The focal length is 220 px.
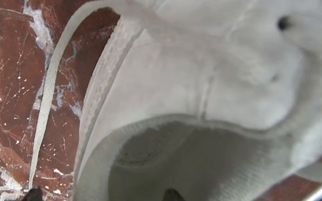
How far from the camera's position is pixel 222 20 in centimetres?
6.9

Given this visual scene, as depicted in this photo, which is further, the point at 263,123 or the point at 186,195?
the point at 186,195

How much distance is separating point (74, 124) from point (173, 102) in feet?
0.459

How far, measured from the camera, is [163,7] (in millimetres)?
81

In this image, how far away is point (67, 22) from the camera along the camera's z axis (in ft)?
0.462

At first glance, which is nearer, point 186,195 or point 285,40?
point 285,40

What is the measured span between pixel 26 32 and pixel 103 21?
0.058m

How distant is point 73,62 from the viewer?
156 millimetres

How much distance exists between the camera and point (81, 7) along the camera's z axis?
137 mm

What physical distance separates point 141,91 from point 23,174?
0.671 ft

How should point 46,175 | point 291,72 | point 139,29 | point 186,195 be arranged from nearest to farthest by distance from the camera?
point 291,72 → point 139,29 → point 186,195 → point 46,175

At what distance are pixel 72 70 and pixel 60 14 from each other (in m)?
0.041

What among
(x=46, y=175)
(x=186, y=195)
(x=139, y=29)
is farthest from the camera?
(x=46, y=175)

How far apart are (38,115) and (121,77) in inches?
5.22

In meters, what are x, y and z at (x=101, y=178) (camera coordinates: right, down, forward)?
(-0.026, 0.031, 0.096)

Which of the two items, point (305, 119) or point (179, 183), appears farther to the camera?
point (179, 183)

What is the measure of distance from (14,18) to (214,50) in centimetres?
14.2

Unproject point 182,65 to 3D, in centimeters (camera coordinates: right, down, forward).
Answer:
(0.6, -1.0, 6.9)

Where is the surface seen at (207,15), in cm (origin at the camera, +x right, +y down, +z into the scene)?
(1.3, -2.5, 7.2)

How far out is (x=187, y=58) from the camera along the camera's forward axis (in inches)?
2.70

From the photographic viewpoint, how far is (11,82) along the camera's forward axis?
0.158 metres

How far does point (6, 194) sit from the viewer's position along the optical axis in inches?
8.76

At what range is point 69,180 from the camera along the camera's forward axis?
0.714 ft
